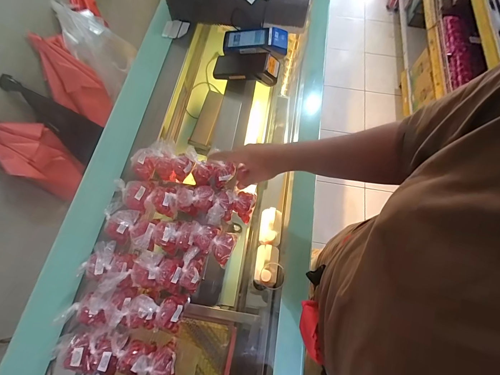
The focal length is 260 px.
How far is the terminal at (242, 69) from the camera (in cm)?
75.5
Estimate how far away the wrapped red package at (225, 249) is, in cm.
57.1
